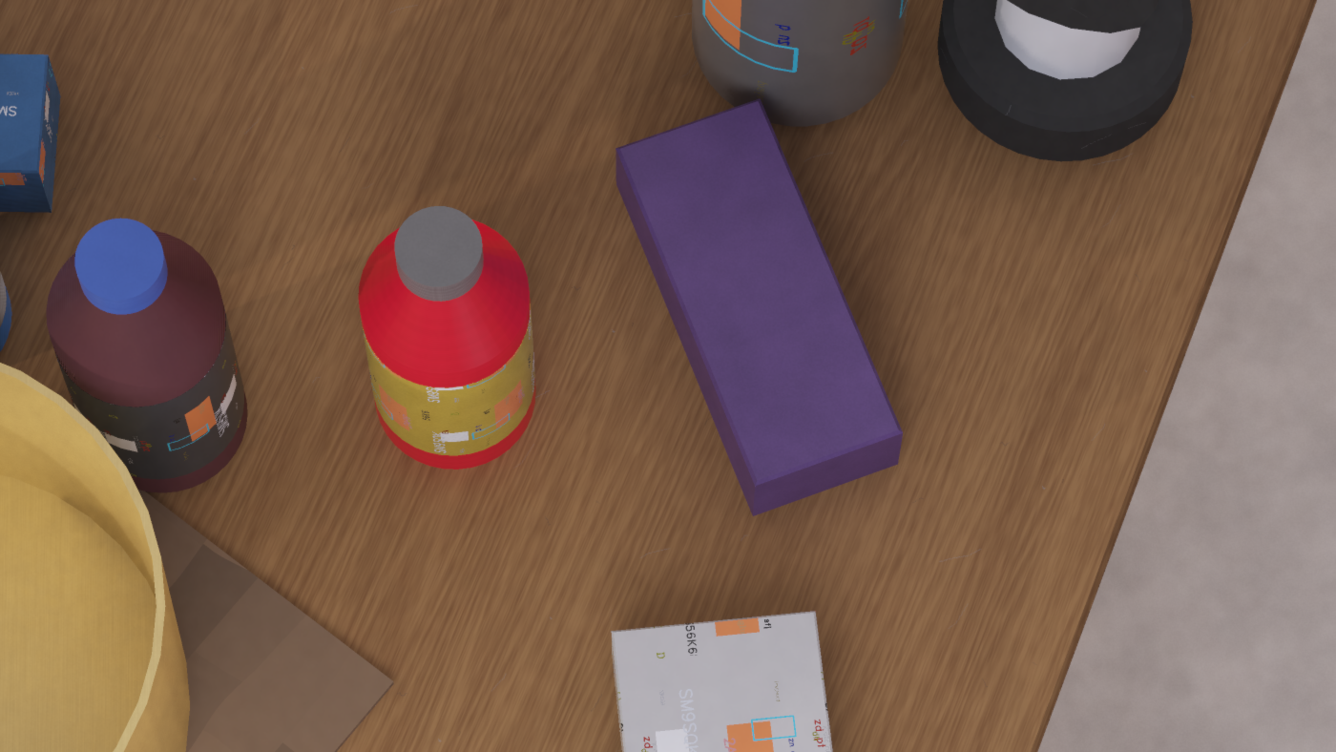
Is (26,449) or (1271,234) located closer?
(26,449)

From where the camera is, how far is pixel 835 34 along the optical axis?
1.563 m

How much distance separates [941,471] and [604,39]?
21.6 cm

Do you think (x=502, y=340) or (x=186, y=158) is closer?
(x=502, y=340)

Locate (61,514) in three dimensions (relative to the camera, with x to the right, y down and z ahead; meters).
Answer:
(-0.222, 0.051, 1.575)

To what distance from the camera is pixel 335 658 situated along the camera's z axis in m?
1.560

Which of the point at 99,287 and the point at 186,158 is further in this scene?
the point at 186,158

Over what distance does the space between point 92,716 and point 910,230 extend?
35.6 centimetres

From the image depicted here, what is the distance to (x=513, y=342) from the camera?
1.506m

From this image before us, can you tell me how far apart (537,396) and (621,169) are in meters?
0.090

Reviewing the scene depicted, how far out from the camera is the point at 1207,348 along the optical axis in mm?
2327

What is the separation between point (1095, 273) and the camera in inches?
63.74

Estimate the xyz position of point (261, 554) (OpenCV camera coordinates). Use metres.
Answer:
(-0.149, 0.066, 1.577)

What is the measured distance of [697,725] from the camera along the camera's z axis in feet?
5.004

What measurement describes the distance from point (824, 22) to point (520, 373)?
0.167 meters

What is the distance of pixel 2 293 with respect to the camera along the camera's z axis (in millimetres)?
1584

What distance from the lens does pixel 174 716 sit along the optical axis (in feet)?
4.922
